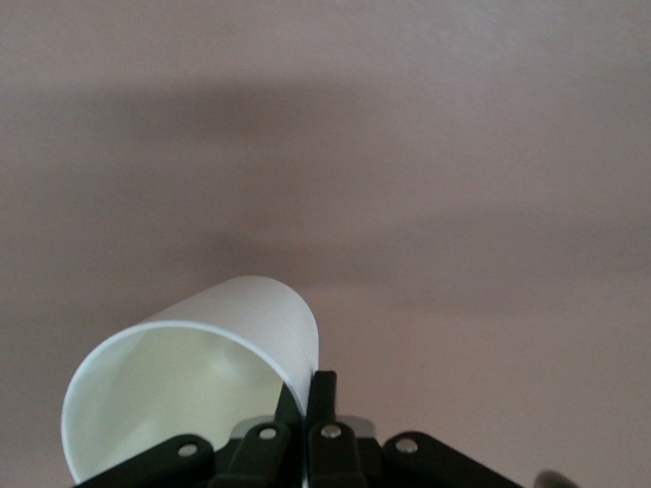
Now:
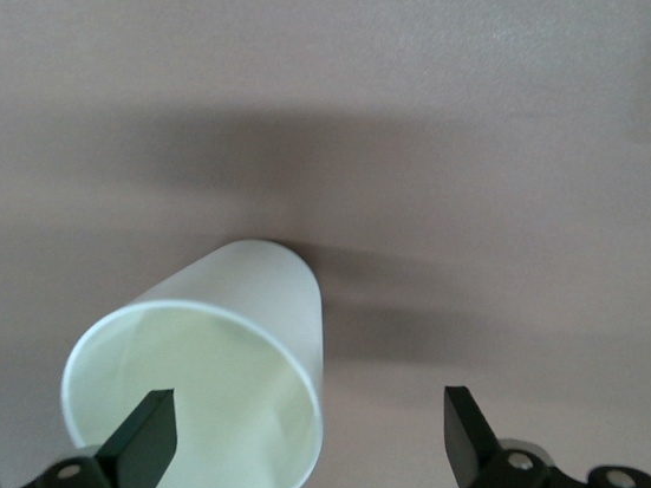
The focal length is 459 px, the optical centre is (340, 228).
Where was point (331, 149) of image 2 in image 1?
[515, 302]
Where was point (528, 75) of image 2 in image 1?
[631, 251]
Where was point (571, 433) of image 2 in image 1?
out of view
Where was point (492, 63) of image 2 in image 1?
[610, 247]
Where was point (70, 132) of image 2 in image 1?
[351, 310]
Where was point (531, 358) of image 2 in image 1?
[638, 403]
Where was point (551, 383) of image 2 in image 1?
out of view
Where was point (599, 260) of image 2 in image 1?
out of view
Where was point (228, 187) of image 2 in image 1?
[451, 330]
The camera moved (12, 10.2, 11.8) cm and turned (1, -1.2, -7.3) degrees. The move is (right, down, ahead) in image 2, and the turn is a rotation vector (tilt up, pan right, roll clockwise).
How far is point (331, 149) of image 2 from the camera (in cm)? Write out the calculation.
Match in image 1: (515, 302)
Lens distortion: small
With the camera's turn undone = (515, 302) rotated by (-1, 1.2, 7.3) degrees = (515, 333)
Parallax in x = 515 - 331 = 184 px
Pixels from centre = 515 - 340 = 175 px
Depth = (focal length * move right - pixels from centre * move ahead) / parallax = (459 * 12 - 175 * 11.8) / 184 = (5508 - 2065) / 184 = 3443 / 184 = 18.7 cm
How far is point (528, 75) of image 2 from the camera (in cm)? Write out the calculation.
Match in image 1: (631, 251)
Lens distortion: small
With the camera's turn undone = (631, 251) rotated by (-1, 1.2, 7.3) degrees = (639, 297)
Parallax in y = 297 - 75 = 222 px
Pixels from centre = 297 - 228 = 69 px
Depth = (focal length * move down - pixels from centre * move ahead) / parallax = (459 * 10.2 - 69 * 11.8) / 222 = (4681.8 - 814.2) / 222 = 3867.6 / 222 = 17.4 cm
